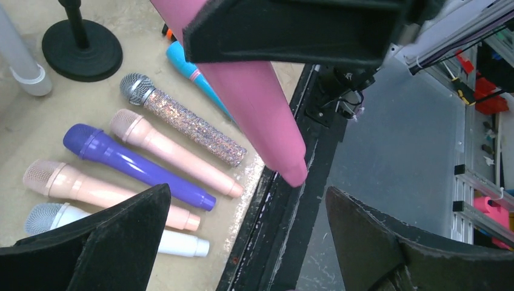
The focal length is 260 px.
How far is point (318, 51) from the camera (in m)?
0.108
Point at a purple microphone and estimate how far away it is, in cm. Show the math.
Pixel: (90, 143)
Opposite edges: (66, 133), (207, 193)
Span in pixels = √((207 - 66)² + (193 - 133)²) = 153 px
Real span ≈ 21.3 cm
Depth = focal length × real span / span in pixels = 260 × 21.3 / 153 = 36.2 cm
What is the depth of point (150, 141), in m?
0.398
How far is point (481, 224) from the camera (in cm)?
69.1
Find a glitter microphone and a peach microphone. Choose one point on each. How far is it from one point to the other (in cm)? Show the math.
Glitter microphone: pixel (142, 94), depth ≈ 40.8 cm
Peach microphone: pixel (133, 128), depth ≈ 38.7 cm
Offset across the image ≈ 5.6 cm
Depth offset = 40.8 - 38.7 = 2.1 cm
Distance = √(offset across the image² + depth offset²) = √(5.6² + 2.1²) = 6.0 cm
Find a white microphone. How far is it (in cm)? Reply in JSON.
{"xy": [50, 215], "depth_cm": 32.1}
